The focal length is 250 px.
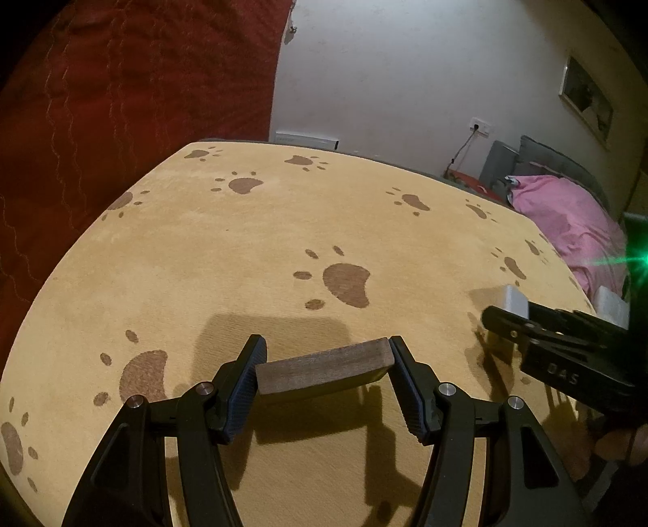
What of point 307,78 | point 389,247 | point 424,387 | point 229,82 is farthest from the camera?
point 307,78

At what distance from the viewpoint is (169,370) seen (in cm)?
11.4

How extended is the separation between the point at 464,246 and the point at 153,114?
0.47m

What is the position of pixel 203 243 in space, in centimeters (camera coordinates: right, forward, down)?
(-10.1, 18.9, -2.7)

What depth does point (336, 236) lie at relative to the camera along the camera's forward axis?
0.741 feet

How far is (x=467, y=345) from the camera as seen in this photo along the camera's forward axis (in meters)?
0.16

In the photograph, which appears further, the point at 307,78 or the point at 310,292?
the point at 307,78

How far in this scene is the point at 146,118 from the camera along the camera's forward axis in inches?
9.42

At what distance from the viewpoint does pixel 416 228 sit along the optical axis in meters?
0.27

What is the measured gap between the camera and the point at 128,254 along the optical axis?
0.535 feet

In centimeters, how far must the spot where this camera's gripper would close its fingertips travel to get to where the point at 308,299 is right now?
4.4

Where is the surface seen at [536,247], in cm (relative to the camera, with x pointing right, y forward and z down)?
(39.1, 33.8, -5.1)

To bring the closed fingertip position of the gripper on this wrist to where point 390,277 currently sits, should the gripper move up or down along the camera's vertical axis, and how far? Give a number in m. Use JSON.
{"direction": "up", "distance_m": 0.033}

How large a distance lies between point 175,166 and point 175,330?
0.27m

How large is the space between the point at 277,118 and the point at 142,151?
1344 mm

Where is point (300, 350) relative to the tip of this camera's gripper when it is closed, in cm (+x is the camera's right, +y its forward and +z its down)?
(-1.4, 1.1, 0.9)

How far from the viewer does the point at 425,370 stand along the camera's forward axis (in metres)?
0.09

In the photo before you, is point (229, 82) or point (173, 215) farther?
point (229, 82)

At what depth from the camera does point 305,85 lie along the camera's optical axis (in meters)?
1.18

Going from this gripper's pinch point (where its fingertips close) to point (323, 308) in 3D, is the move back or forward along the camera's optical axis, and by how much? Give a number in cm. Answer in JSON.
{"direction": "forward", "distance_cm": 3.6}

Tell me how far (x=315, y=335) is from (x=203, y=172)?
0.858 ft

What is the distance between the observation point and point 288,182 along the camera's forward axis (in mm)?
286

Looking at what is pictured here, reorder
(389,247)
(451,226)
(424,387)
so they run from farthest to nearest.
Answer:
(451,226), (389,247), (424,387)

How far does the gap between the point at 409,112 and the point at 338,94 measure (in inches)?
18.02

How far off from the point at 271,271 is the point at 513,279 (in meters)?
0.28

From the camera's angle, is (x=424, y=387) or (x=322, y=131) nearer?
(x=424, y=387)

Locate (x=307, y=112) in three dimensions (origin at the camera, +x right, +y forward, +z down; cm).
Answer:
(-10.8, 131.1, -100.4)
